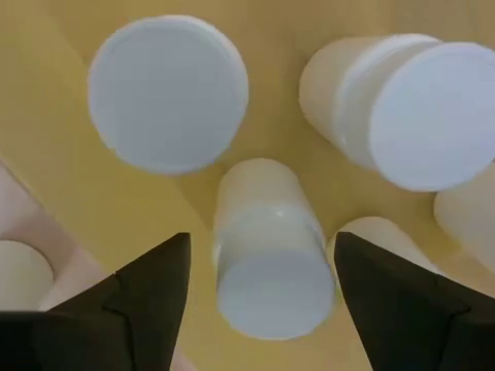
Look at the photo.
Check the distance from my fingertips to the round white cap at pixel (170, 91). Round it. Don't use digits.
six centimetres
